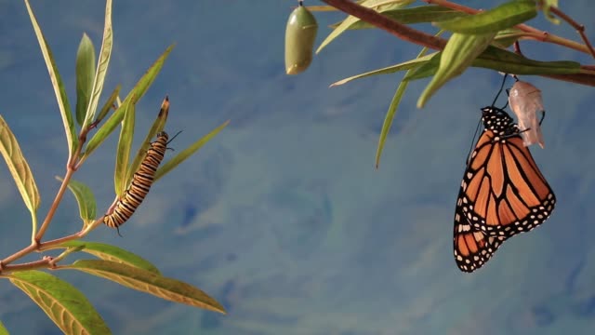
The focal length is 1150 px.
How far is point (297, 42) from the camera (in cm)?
35.0
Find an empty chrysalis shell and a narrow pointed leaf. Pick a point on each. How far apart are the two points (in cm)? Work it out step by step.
Empty chrysalis shell: at (527, 111), depth ≈ 42.1 cm
Narrow pointed leaf: at (148, 282), depth ≈ 48.3 cm
Gap in the image plane ≈ 16.2 cm
Depth gap = 48.3 - 42.1 = 6.2 cm
Straight-line distance = sqrt(gap in the image plane^2 + depth gap^2) = sqrt(16.2^2 + 6.2^2) = 17.3 cm
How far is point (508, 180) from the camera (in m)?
0.526
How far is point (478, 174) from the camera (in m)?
0.549
